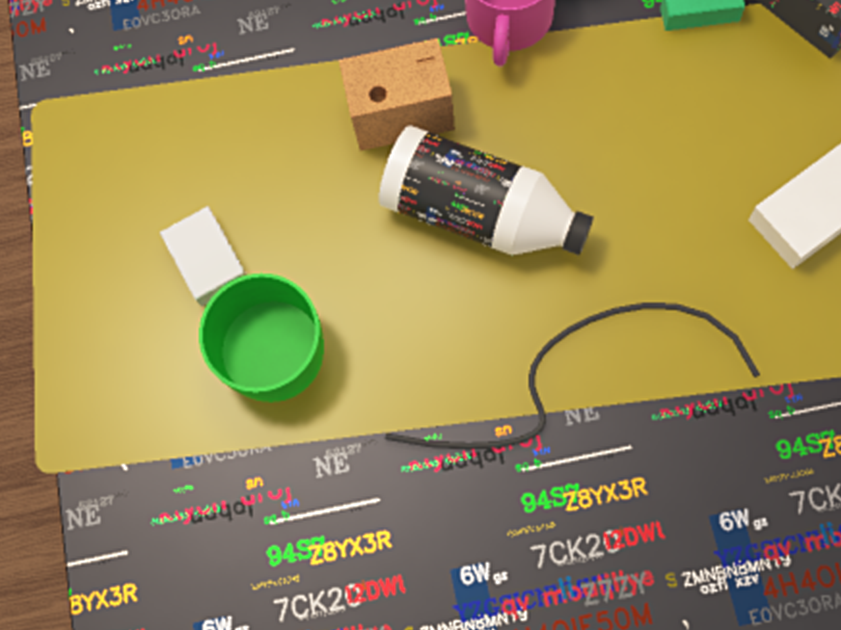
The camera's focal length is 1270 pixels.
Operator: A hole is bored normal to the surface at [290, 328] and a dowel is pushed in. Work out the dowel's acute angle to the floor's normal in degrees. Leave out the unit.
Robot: 0
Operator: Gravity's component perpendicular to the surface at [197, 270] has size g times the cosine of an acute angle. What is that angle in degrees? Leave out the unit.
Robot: 0
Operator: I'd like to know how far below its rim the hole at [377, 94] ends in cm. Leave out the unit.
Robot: 1.8
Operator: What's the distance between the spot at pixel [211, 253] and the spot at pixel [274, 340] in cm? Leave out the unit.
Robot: 8.1
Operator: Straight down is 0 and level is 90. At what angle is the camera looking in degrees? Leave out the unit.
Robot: 15
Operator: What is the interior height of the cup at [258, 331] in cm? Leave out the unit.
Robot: 5.2
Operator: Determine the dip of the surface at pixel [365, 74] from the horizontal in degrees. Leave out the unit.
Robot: 0
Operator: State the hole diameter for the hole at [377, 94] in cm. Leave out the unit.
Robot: 1.4
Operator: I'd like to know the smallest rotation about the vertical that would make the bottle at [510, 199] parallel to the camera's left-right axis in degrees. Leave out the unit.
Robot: 23
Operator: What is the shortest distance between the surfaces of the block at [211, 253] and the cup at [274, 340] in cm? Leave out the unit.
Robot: 1.7
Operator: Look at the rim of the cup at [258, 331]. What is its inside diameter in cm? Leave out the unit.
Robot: 7.9
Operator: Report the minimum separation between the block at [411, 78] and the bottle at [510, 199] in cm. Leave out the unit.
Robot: 0.6
